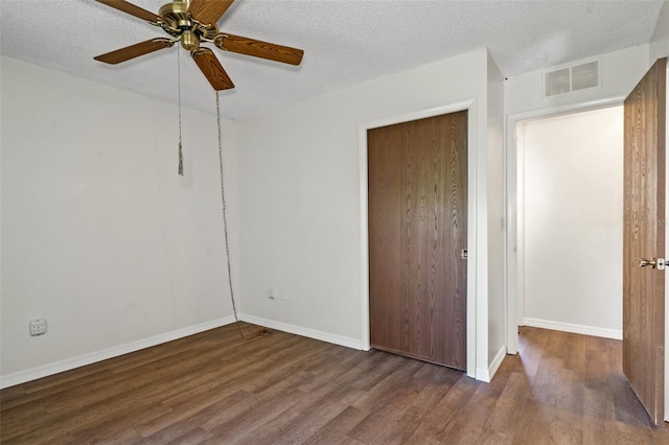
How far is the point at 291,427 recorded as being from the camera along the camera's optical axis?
6.71 feet

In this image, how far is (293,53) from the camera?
195 centimetres

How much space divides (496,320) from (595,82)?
6.62 feet

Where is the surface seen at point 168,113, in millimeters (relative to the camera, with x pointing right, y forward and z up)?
(-1732, 3584, 1142)

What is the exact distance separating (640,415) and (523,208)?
2275mm

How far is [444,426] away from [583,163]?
3110 mm

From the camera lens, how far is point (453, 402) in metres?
2.28

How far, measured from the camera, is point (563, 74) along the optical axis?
277 centimetres

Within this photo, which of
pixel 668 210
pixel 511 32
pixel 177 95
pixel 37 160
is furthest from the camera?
pixel 177 95

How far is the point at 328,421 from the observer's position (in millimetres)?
2102

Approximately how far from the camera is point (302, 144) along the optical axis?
3652 mm

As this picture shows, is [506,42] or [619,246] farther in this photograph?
[619,246]

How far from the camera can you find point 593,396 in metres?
2.32

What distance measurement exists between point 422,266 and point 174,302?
2.59m

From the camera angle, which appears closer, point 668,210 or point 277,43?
point 668,210

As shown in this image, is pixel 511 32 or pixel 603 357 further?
pixel 603 357

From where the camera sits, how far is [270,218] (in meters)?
3.98

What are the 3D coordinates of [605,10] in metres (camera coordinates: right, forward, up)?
(1.64, 2.07, 1.28)

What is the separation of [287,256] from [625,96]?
3245 millimetres

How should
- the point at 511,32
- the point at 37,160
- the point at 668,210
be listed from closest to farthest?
the point at 668,210 → the point at 511,32 → the point at 37,160

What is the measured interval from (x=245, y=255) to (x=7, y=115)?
247cm

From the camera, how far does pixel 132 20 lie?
2.13 metres

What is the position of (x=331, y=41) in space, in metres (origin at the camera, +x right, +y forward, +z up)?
(-0.02, 2.41, 1.27)
